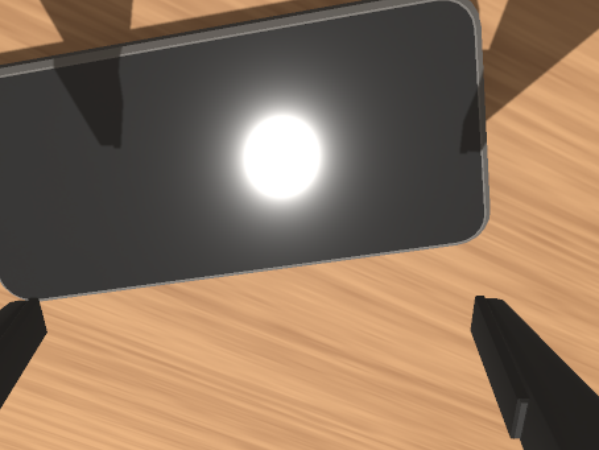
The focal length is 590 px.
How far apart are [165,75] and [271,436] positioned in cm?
13.6

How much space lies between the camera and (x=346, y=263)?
179 millimetres

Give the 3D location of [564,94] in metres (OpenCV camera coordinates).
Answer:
(0.069, -0.034, 0.150)

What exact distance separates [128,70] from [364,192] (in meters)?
0.067

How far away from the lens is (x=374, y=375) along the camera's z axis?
0.658ft

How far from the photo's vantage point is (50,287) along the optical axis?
0.177m

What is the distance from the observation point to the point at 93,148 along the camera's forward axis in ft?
0.507

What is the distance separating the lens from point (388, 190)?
15.7cm

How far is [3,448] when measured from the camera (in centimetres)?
22.6

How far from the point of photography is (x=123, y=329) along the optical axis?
19.5 cm

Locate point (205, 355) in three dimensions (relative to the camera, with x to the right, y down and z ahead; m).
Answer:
(-0.031, 0.043, 0.199)

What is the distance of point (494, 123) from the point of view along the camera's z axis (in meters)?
0.155
